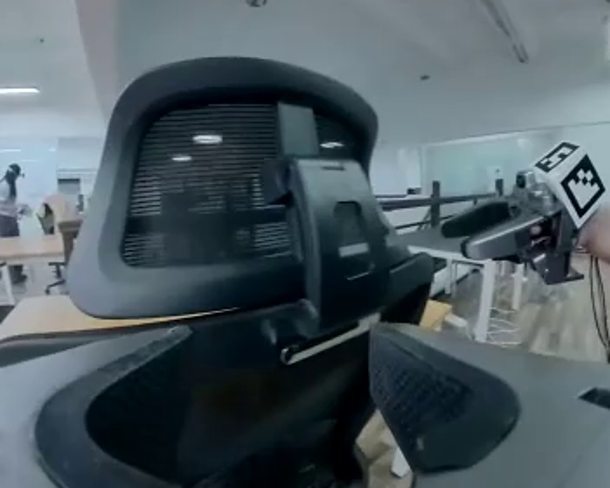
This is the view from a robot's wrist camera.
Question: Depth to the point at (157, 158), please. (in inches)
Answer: 6.9 inches

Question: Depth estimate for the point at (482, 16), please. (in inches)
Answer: 92.3 inches

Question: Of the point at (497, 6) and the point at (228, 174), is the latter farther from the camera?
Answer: No

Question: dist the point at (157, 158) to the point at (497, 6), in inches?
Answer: 165.9 inches

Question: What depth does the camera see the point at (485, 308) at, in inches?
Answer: 57.5 inches

